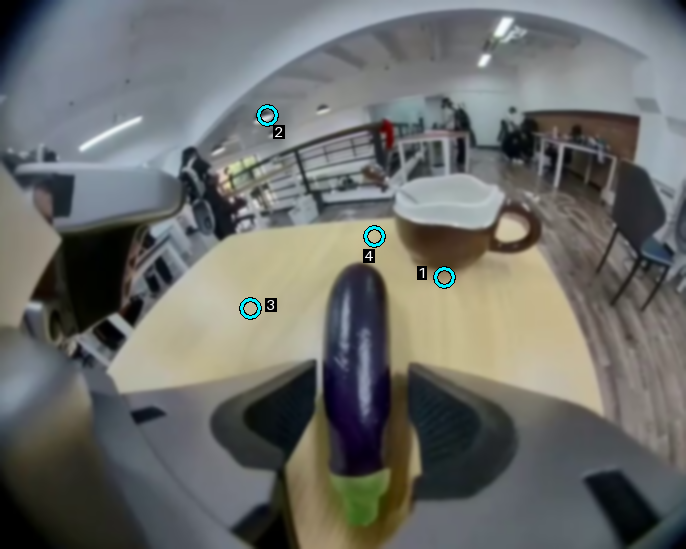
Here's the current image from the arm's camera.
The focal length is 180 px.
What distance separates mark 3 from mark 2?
~567.1 cm

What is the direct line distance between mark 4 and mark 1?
~10.6 cm

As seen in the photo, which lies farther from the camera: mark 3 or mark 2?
mark 2

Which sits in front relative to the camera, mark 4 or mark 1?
mark 1

